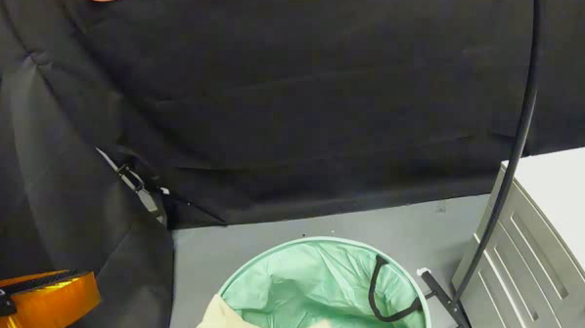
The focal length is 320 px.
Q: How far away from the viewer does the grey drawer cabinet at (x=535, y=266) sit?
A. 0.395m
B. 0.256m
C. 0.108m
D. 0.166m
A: A
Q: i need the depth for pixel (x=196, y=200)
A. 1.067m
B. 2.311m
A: A
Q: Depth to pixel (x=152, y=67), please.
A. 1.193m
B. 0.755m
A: B
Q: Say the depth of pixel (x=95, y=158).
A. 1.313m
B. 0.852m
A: B
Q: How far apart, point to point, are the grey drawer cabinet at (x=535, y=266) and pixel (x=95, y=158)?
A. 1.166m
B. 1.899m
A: A
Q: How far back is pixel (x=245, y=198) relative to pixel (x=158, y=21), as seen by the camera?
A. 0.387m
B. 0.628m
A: A
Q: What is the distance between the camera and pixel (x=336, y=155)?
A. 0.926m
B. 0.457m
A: A
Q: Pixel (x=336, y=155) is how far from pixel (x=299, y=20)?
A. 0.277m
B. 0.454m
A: B
